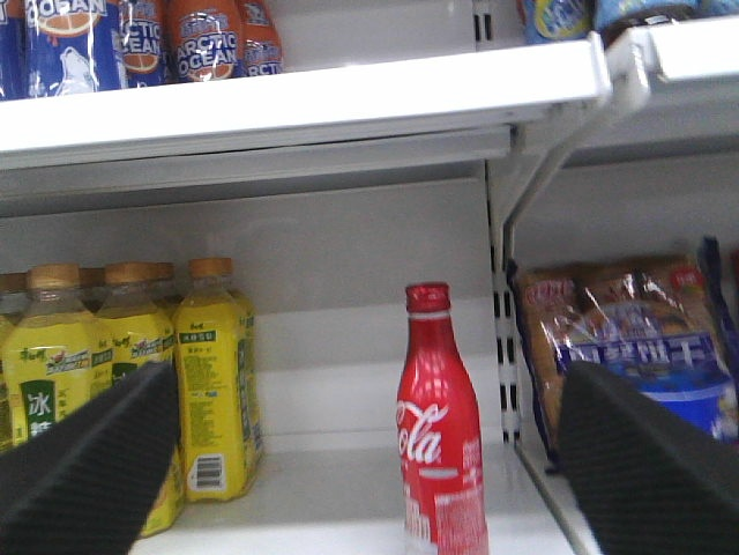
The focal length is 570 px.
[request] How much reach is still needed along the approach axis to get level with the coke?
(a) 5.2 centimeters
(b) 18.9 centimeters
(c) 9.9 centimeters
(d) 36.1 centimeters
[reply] b
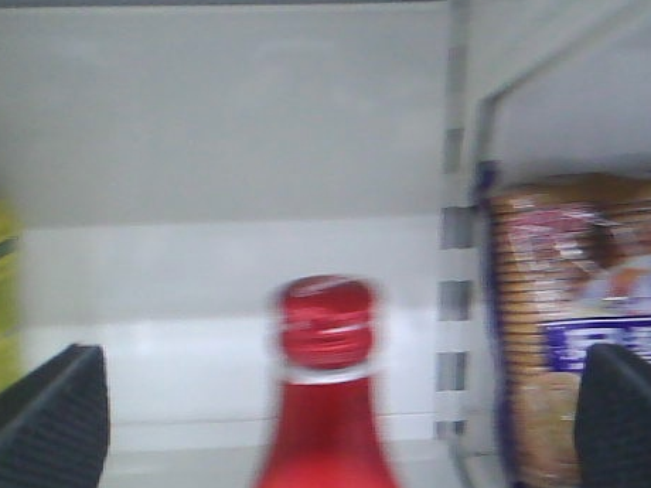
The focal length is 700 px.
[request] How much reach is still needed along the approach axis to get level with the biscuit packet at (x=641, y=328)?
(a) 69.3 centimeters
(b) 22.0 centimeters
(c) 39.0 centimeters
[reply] b
